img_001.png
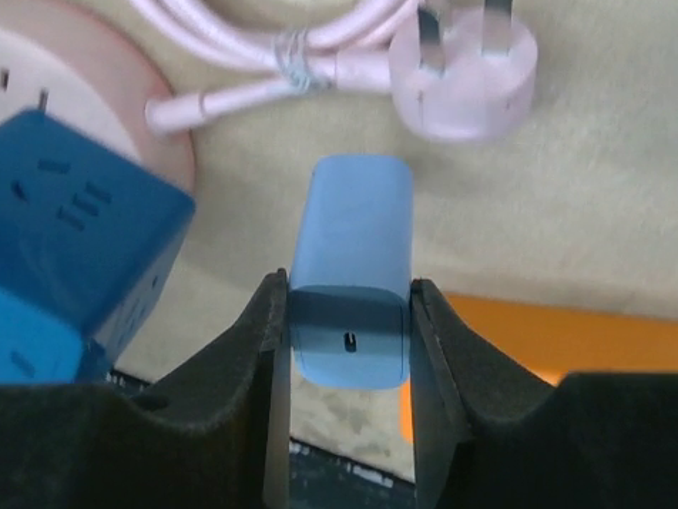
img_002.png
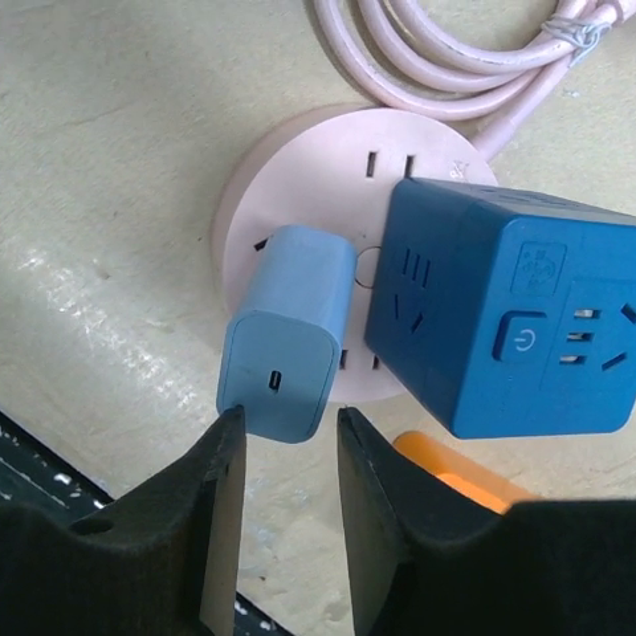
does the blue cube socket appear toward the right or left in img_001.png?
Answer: left
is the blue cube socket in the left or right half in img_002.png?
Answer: right
